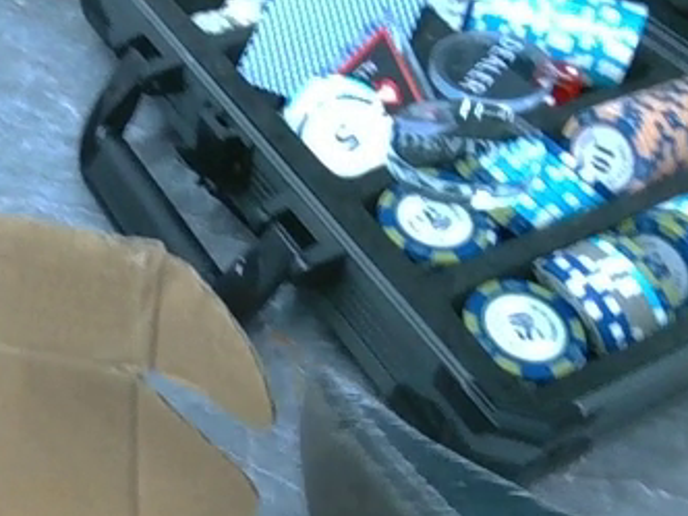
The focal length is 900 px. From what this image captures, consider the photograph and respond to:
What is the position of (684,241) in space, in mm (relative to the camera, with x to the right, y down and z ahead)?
(112, -5, 333)

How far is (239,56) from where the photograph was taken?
39.7 centimetres

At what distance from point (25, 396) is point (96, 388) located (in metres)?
0.01

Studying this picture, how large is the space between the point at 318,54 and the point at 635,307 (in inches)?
6.66

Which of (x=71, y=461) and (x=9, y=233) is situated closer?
(x=9, y=233)

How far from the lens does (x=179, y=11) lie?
40.0 cm

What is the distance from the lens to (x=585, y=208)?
0.36 m

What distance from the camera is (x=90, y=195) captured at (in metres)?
0.40

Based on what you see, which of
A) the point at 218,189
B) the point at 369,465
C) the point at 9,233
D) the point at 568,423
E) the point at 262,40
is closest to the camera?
the point at 369,465

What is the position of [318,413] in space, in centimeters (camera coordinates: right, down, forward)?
(-0.4, 2.3, 13.4)

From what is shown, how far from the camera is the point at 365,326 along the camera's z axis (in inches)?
12.87

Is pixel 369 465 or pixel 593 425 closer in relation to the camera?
pixel 369 465

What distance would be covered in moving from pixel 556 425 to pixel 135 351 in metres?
0.17

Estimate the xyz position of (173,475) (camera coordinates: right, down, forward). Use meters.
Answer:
(-0.036, 0.045, 0.183)

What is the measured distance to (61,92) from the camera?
0.44m

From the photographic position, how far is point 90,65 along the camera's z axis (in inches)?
18.06

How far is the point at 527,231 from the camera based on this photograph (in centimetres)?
34.9

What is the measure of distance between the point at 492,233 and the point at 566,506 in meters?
0.10

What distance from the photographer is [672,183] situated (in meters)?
0.37

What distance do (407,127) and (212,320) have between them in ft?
0.73

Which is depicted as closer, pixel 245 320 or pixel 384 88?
pixel 245 320

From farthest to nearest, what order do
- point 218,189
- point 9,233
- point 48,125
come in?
point 48,125 > point 218,189 > point 9,233

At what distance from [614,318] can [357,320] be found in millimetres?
83
